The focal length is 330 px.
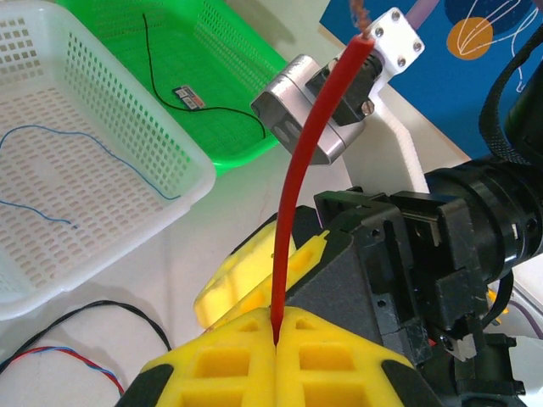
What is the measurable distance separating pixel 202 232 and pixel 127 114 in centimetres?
18.8

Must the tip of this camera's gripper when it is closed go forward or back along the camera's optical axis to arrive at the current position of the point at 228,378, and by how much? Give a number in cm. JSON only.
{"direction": "back", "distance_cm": 3.4}

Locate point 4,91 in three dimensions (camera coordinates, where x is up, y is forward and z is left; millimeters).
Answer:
(153, 452, 366)

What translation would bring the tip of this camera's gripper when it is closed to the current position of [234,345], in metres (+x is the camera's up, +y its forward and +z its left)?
(0.004, -0.021, 0.010)

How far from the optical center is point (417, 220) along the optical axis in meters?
0.12

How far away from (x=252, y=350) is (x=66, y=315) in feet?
1.23

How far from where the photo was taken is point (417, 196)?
0.13 metres

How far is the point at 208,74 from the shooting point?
24.37 inches

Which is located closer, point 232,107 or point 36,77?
point 36,77

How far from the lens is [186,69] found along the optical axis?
1.984ft

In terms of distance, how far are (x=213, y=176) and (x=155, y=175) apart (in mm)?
111

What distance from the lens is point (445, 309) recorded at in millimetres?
114

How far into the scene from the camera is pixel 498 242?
0.14 metres

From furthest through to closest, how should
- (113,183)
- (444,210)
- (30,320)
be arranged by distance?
1. (113,183)
2. (30,320)
3. (444,210)

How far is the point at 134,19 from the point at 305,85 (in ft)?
1.89

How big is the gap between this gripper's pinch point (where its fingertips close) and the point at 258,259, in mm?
71

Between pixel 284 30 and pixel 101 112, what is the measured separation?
16.12 inches

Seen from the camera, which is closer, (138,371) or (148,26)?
(138,371)

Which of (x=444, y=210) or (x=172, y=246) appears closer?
(x=444, y=210)

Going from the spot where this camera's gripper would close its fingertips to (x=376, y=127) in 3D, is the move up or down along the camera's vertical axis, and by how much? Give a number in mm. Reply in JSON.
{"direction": "up", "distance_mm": 67}

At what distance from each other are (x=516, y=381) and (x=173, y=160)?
18.19 inches

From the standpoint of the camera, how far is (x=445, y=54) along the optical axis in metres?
0.53

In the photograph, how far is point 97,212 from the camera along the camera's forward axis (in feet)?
1.39

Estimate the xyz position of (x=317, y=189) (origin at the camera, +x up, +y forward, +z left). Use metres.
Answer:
(0.024, 0.589, -0.080)

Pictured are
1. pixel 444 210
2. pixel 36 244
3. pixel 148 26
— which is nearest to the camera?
pixel 444 210

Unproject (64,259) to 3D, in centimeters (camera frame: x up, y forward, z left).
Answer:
(-6.5, 38.5, 24.2)

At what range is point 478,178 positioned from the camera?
0.16 meters
